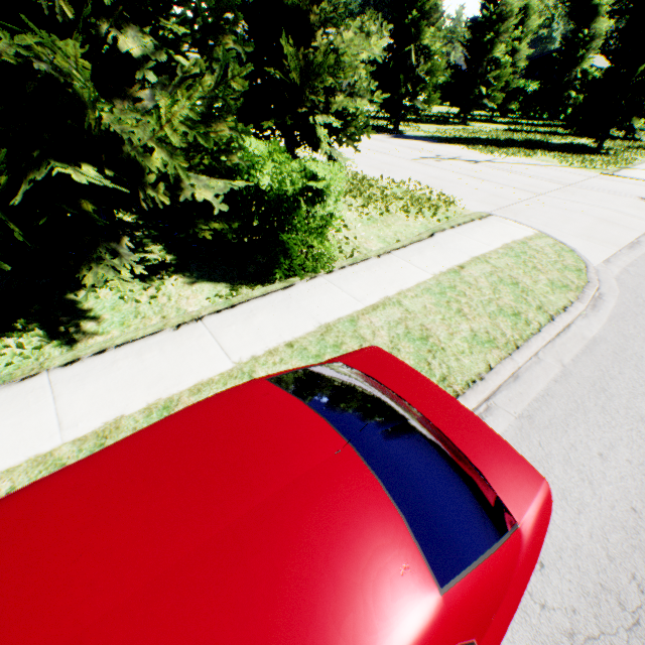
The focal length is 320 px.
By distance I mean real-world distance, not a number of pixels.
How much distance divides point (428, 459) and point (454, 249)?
6.15m

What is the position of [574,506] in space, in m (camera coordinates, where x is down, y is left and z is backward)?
(1.68, -2.31, -2.95)

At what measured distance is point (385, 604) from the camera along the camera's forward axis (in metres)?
1.10

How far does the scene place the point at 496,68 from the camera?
23.9 metres

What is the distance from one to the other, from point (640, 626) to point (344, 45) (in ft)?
36.2

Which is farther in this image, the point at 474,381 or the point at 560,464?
the point at 474,381

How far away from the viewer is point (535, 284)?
594 cm

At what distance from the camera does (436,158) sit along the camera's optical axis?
15203 mm

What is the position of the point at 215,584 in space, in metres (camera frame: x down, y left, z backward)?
(0.87, 0.36, -1.08)

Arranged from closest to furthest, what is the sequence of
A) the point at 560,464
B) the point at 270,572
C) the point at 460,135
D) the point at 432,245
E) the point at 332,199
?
the point at 270,572 → the point at 560,464 → the point at 332,199 → the point at 432,245 → the point at 460,135

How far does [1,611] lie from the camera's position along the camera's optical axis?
3.29 feet

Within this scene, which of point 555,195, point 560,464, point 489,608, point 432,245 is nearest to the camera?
point 489,608

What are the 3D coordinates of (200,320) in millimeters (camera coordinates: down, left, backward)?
(-22, 1749, -4605)

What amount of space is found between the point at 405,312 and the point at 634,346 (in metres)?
3.43

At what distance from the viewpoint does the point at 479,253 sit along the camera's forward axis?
6.89m

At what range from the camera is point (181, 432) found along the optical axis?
1526mm

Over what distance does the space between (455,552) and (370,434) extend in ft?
1.98

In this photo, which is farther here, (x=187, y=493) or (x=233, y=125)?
(x=233, y=125)

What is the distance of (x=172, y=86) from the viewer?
12.4ft

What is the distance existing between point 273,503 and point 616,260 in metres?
9.16

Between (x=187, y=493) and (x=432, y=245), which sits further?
(x=432, y=245)

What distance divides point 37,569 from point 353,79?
1236 centimetres

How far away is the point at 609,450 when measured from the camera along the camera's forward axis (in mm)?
3416
